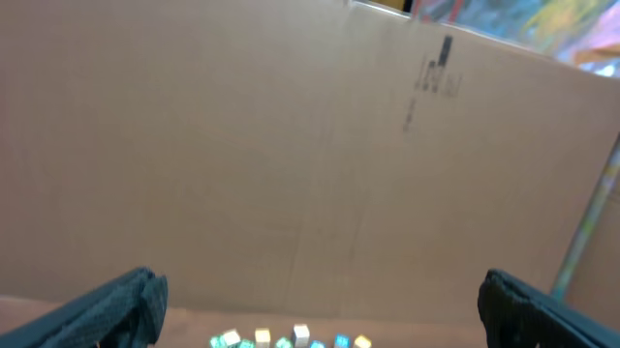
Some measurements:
- Give me the range from the camera to pixel (473, 288).
- 0.900 m from the camera.
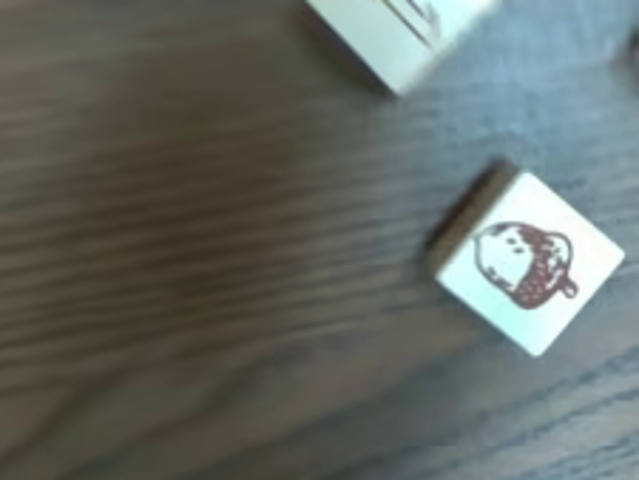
- Give me the range from the camera to pixel (330, 404).
- 0.235 m from the camera.
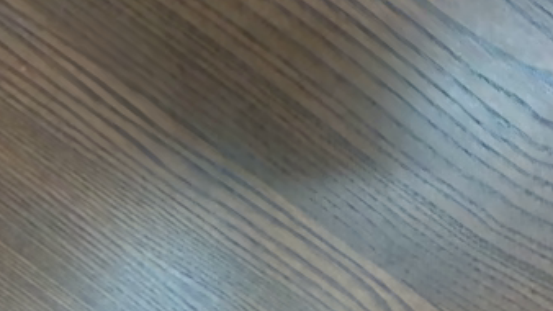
- Give me the range from the camera to pixel (62, 146).
- 0.261 m from the camera.
